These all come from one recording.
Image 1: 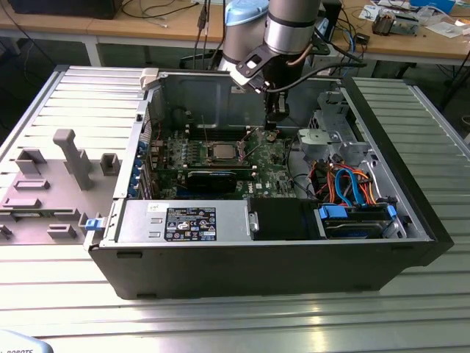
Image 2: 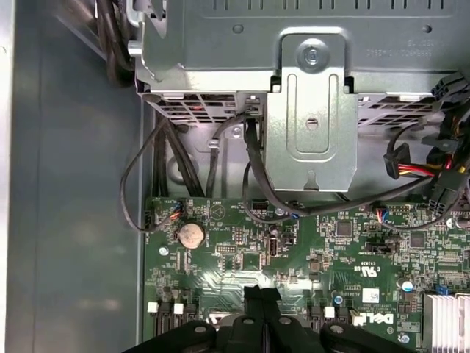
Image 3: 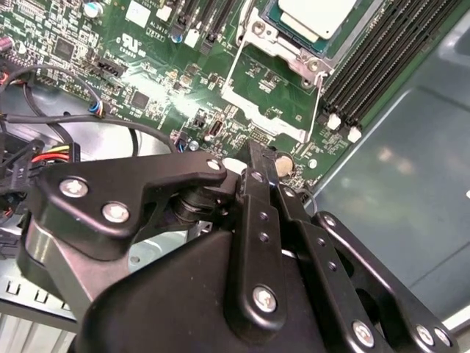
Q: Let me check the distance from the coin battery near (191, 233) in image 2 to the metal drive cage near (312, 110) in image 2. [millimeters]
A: Roughly 135 millimetres.
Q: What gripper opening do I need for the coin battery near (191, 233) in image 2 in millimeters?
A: Roughly 21 millimetres.
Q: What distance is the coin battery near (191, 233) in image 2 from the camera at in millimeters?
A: Roughly 232 millimetres.
